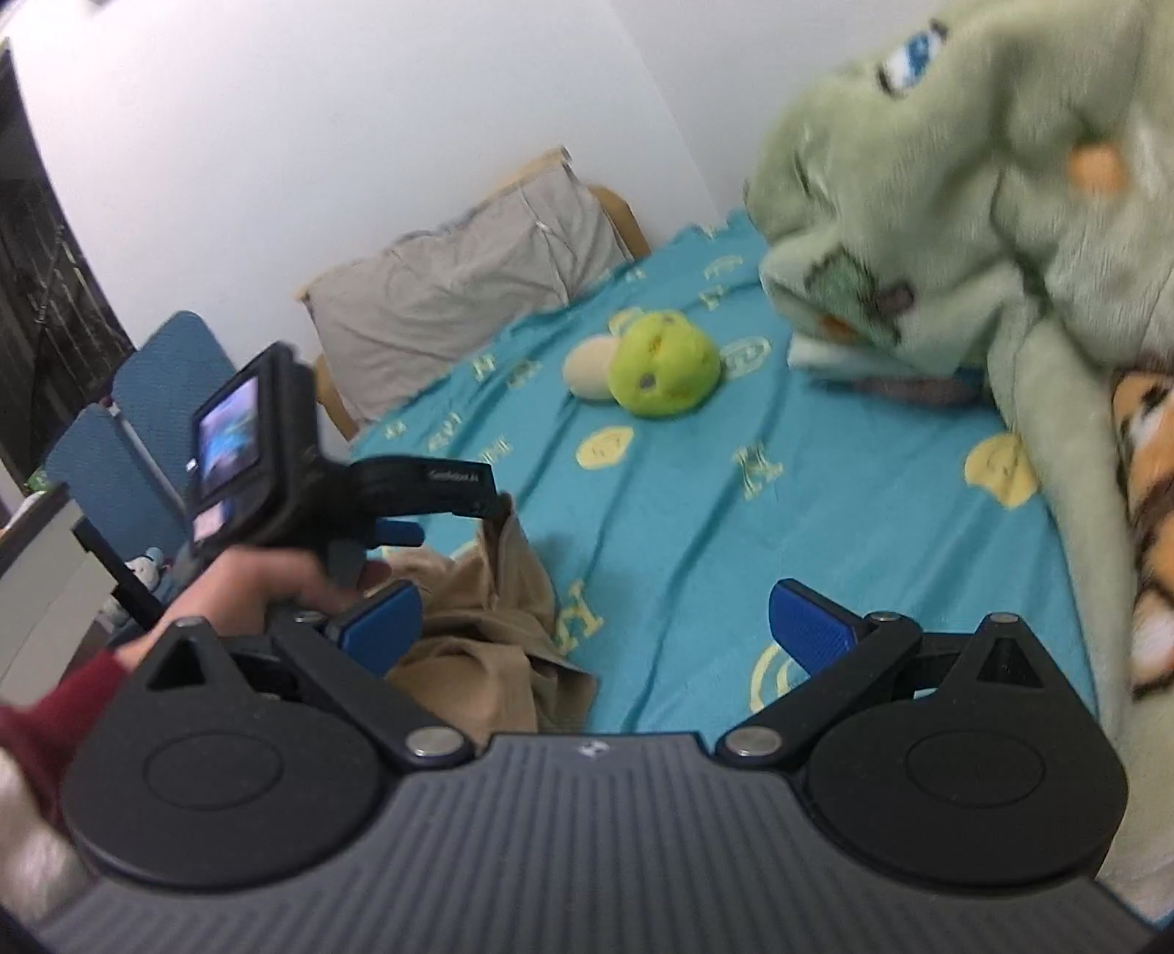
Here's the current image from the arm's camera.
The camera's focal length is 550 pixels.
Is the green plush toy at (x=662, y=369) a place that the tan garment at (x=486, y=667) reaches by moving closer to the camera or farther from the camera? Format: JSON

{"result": "farther"}

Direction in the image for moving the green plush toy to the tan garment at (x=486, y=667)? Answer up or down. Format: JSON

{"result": "down"}

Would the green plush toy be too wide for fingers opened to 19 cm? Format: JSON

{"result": false}

